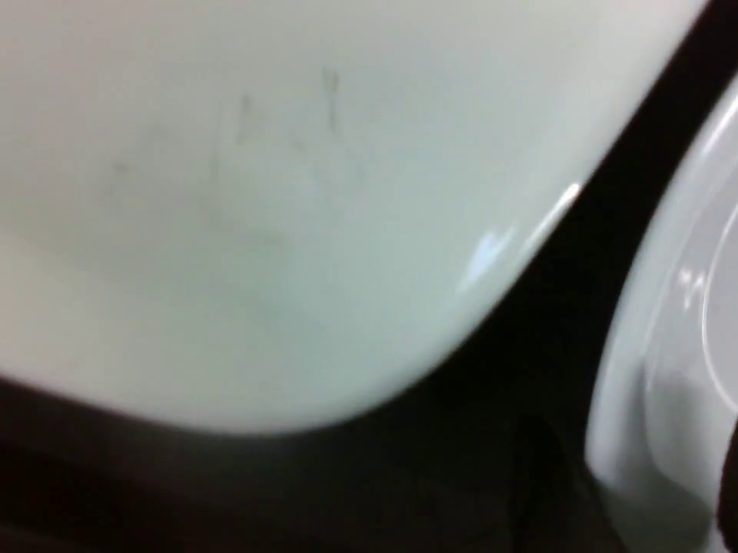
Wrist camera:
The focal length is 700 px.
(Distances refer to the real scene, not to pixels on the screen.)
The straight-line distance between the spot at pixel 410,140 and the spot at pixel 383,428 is 5.5 centimetres.
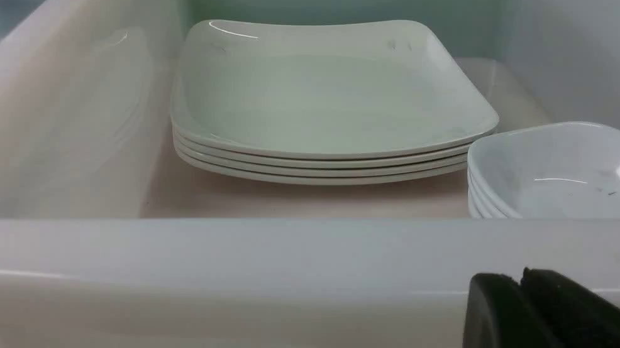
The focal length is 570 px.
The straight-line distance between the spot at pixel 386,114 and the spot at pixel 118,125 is 20.7 centimetres.
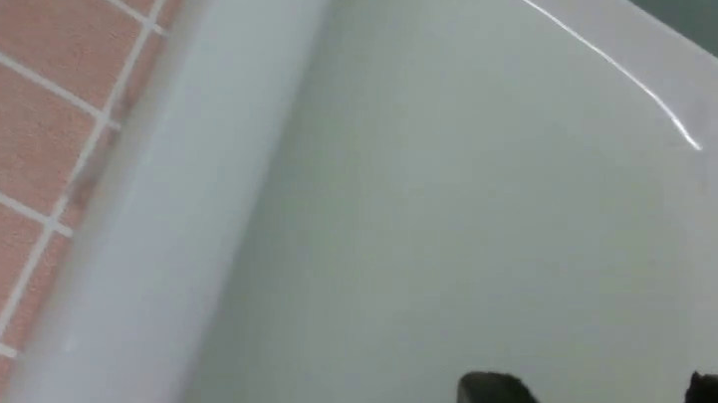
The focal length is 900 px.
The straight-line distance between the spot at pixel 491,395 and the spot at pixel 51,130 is 17.1 centimetres.
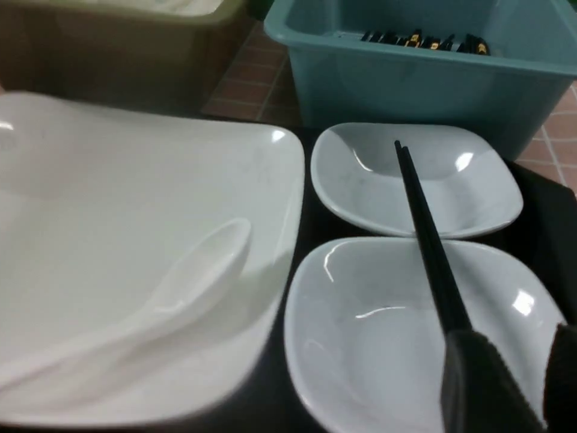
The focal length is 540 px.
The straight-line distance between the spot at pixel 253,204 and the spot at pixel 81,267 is 10.6 centimetres.
